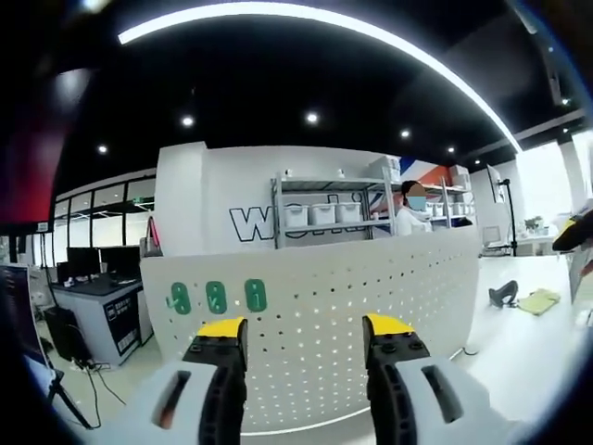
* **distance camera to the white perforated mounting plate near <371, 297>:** 27.3 cm
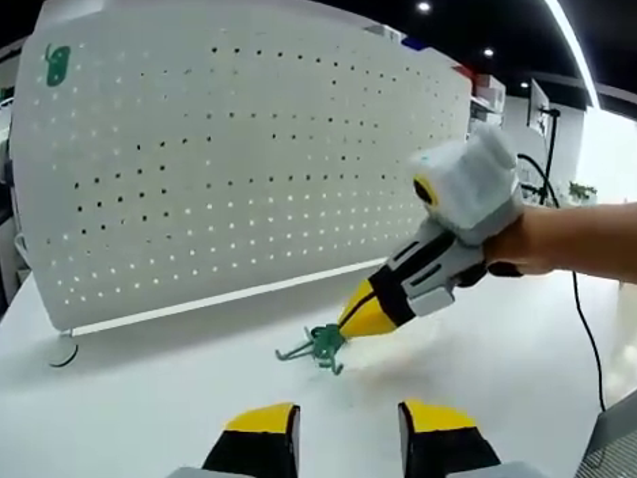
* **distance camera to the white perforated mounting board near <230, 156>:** 30.5 cm
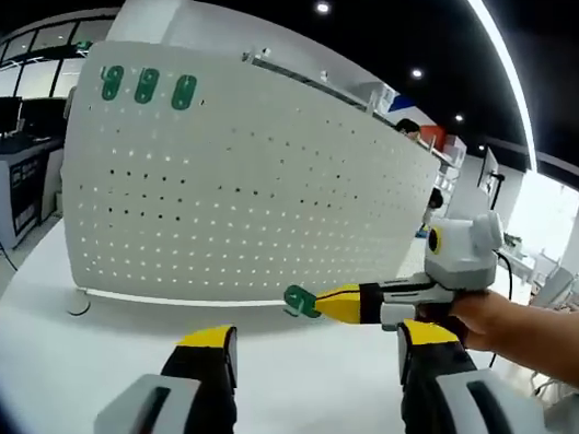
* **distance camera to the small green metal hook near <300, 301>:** 22.4 cm
